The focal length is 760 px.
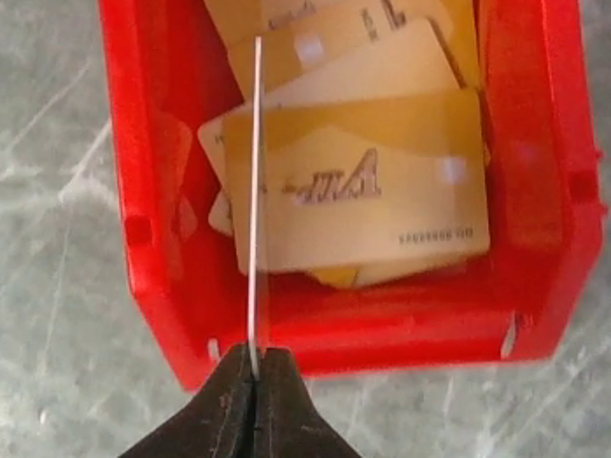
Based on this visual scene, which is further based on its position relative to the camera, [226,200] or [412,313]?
[226,200]

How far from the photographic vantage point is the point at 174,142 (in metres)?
0.224

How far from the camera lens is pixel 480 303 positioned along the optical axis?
239mm

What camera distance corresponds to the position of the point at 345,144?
258 mm

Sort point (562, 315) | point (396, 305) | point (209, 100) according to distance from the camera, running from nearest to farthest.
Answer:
point (562, 315)
point (396, 305)
point (209, 100)

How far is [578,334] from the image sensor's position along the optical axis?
273 millimetres

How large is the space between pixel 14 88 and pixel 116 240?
0.065 m

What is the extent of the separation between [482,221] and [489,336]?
0.041 meters

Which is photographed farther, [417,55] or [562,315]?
[417,55]

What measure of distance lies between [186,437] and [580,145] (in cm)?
13.8

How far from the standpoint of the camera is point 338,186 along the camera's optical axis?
259mm

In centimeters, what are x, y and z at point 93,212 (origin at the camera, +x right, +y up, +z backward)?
(-7.7, 0.6, -27.4)

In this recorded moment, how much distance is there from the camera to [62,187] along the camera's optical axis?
0.897 ft

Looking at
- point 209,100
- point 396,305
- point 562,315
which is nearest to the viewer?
point 562,315

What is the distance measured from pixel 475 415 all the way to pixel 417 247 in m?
0.068

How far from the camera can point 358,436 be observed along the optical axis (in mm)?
277

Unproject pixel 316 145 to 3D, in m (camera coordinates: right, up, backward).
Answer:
(0.003, 0.028, -0.258)

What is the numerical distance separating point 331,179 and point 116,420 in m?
0.120

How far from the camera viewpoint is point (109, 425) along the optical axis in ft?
0.912

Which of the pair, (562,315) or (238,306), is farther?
(238,306)

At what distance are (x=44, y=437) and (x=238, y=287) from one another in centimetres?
9.6

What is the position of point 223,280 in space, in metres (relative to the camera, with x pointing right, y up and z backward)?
(-0.028, -0.018, -0.256)

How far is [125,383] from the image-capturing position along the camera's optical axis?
0.909ft
